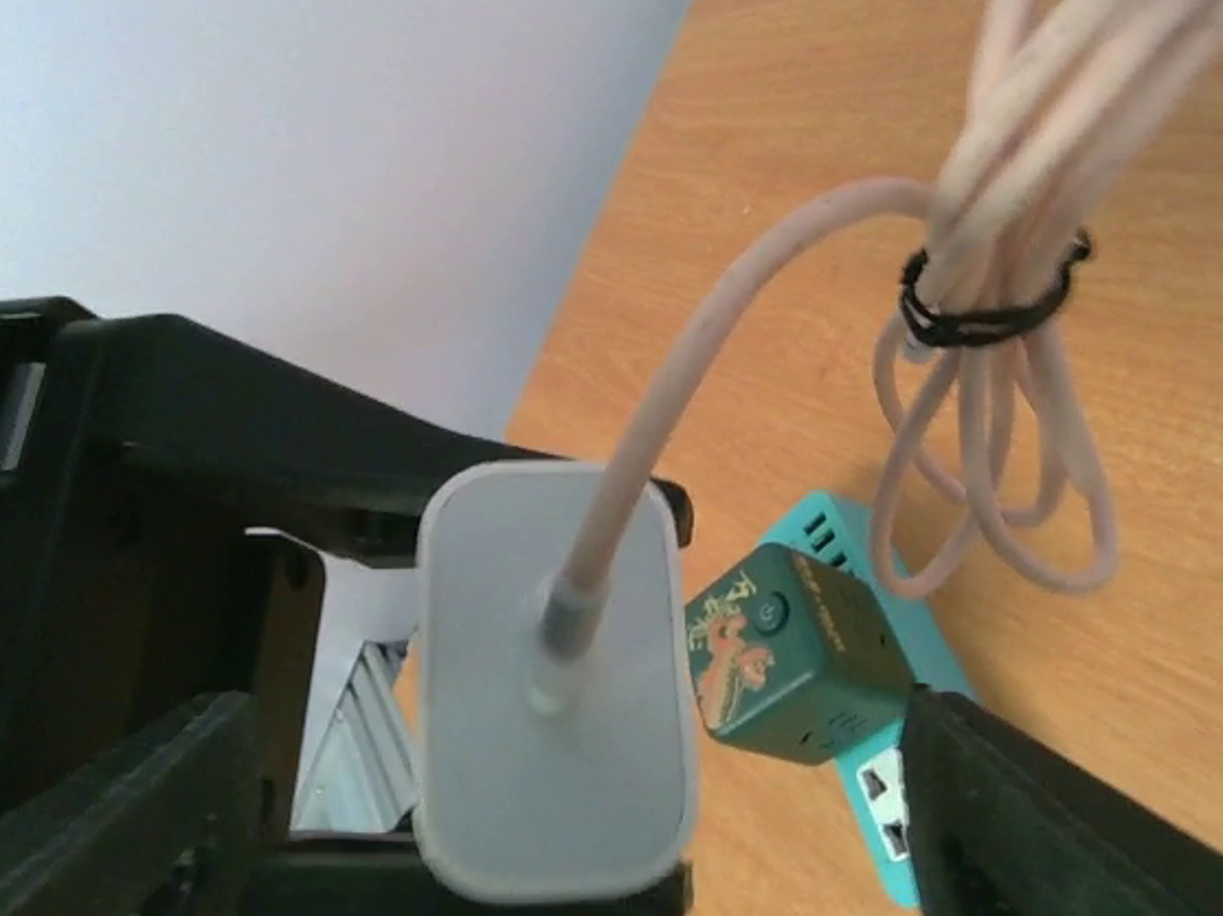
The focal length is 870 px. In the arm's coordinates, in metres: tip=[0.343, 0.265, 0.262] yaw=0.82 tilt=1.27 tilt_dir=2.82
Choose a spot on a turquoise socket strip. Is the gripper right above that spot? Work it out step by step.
Turquoise socket strip: pixel (923, 644)
Going straight down, the gripper lands at: (579, 737)
Offset right in the image ~ -0.092 m (measured parallel to the ground, though from here the point appears right of the landing spot)
Offset up in the image ~ 0.092 m
Image right, in the arm's axes = (cos(yaw), sin(yaw)) = (cos(0.82), sin(0.82)) = (0.682, 0.731)
Image up, in the arm's axes = (-sin(yaw), cos(yaw)) = (-0.731, 0.682)
Move = offset right * image right + offset up * image up = -0.092 * (0.682, 0.731) + 0.092 * (-0.731, 0.682) = (-0.130, -0.005) m
New position = tip + move = (0.343, 0.265) + (-0.130, -0.005) = (0.213, 0.260) m
Distance to move = sqrt((-0.130)**2 + (-0.005)**2) = 0.130 m
Lined up (within 0.02 m)? 0.130 >= 0.02, so no
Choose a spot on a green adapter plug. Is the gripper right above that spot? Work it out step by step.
Green adapter plug: pixel (802, 673)
Going straight down, the gripper lands at: (579, 737)
Offset right in the image ~ -0.095 m (measured parallel to the ground, though from here the point appears right of the landing spot)
Offset up in the image ~ 0.067 m
Image right, in the arm's axes = (cos(yaw), sin(yaw)) = (cos(0.82), sin(0.82)) = (0.682, 0.731)
Image up, in the arm's axes = (-sin(yaw), cos(yaw)) = (-0.731, 0.682)
Move = offset right * image right + offset up * image up = -0.095 * (0.682, 0.731) + 0.067 * (-0.731, 0.682) = (-0.114, -0.024) m
New position = tip + move = (0.343, 0.265) + (-0.114, -0.024) = (0.229, 0.241) m
Distance to move = sqrt((-0.114)**2 + (-0.024)**2) = 0.116 m
Lined up (within 0.02 m)? 0.116 >= 0.02, so no
